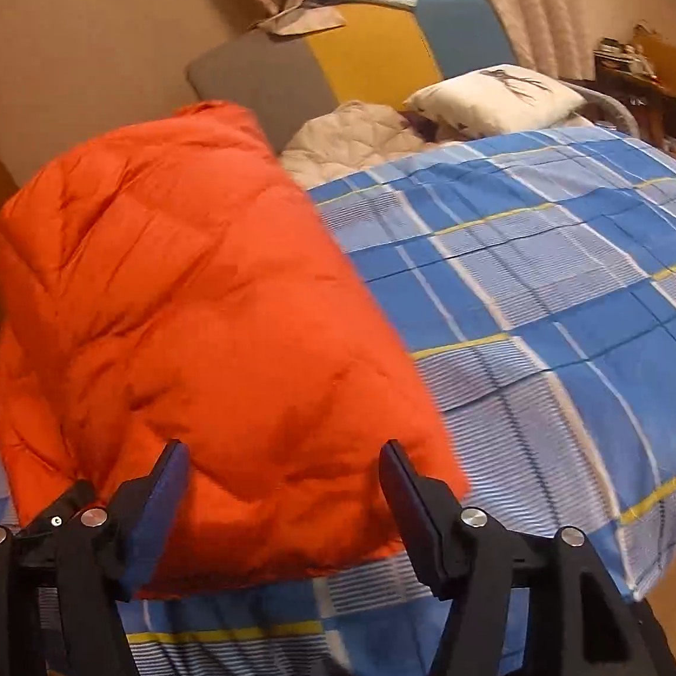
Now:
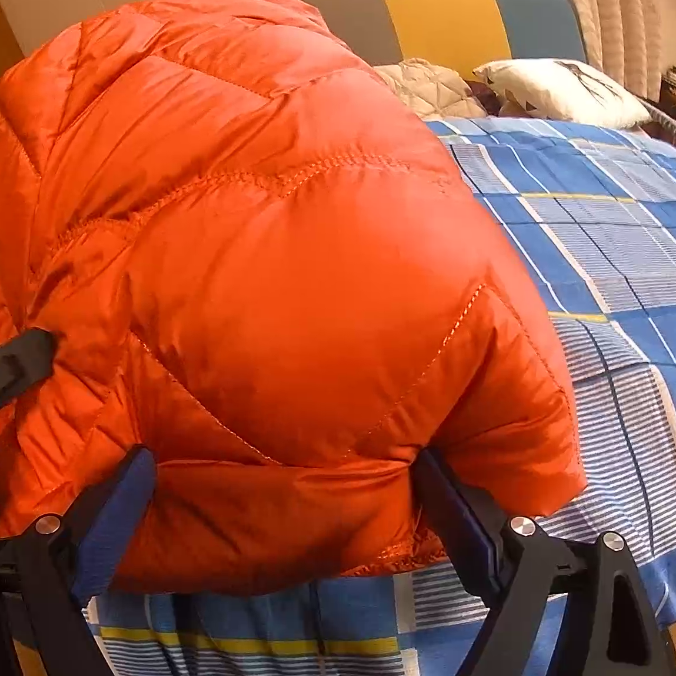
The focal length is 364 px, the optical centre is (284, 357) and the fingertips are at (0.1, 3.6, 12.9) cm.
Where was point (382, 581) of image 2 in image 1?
[303, 580]
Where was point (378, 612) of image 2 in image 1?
[304, 602]
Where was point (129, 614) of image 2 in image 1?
[137, 622]
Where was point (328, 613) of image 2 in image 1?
[269, 605]
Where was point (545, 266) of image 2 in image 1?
[449, 300]
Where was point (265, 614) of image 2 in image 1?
[224, 609]
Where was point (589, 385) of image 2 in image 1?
[479, 404]
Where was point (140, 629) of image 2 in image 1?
[142, 632]
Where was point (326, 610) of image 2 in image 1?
[267, 603]
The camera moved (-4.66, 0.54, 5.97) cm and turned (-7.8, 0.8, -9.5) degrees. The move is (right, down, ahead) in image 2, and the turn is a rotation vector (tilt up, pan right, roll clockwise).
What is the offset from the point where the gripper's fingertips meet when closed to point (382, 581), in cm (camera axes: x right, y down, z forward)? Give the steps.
In image 1: (303, 580)
Lens distortion: too large to triangulate
Estimated depth: about 11.7 cm
Right of the camera: about 3.8 cm
Down from the camera: about 8.6 cm
Offset = (right, down, depth) - fingertips = (3.8, 8.6, 11.7) - (0.1, 3.6, 12.9) = (3.7, 5.0, -1.2) cm
Would the fingertips close on that exact spot? no
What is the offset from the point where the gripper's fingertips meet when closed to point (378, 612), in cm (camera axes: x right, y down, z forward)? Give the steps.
In image 1: (304, 602)
Lens distortion: too large to triangulate
Estimated depth: about 10.9 cm
Right of the camera: about 3.5 cm
Down from the camera: about 9.6 cm
Offset = (right, down, depth) - fingertips = (3.5, 9.6, 10.9) - (0.1, 3.6, 12.9) = (3.4, 6.0, -2.0) cm
Would the fingertips close on that exact spot? no
